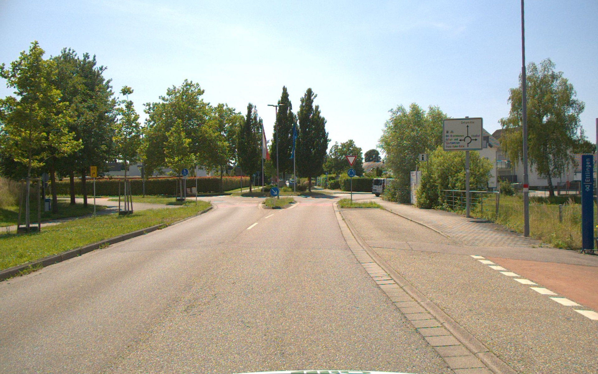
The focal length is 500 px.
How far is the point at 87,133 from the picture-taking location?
33.4 metres

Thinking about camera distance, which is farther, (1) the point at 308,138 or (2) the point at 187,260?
(1) the point at 308,138

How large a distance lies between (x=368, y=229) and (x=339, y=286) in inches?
381

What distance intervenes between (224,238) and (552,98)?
49072 mm

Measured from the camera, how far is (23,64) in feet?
63.7

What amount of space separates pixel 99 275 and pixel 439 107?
31.7 metres

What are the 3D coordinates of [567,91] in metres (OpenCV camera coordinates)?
(28.82, -9.58, 54.88)

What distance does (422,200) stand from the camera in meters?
28.2

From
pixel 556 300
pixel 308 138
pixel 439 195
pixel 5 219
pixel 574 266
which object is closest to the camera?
pixel 556 300

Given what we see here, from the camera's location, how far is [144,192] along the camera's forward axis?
61020mm

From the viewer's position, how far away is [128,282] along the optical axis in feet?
26.5

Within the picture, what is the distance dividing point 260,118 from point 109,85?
23.9 metres

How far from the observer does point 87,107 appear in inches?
1367

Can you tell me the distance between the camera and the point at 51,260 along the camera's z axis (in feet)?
33.9

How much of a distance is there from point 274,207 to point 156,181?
48708 mm

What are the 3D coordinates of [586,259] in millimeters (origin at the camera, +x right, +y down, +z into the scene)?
(6229, 1587, 11091)

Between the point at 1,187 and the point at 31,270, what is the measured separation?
3692 cm

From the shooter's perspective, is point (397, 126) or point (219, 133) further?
point (219, 133)

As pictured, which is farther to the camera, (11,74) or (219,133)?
(219,133)

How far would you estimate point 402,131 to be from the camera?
121 ft

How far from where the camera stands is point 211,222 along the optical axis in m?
21.9

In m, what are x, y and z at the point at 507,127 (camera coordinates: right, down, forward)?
(22.11, -5.84, 54.51)

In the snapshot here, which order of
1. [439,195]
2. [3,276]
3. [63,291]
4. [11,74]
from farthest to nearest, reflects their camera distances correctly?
[439,195] → [11,74] → [3,276] → [63,291]
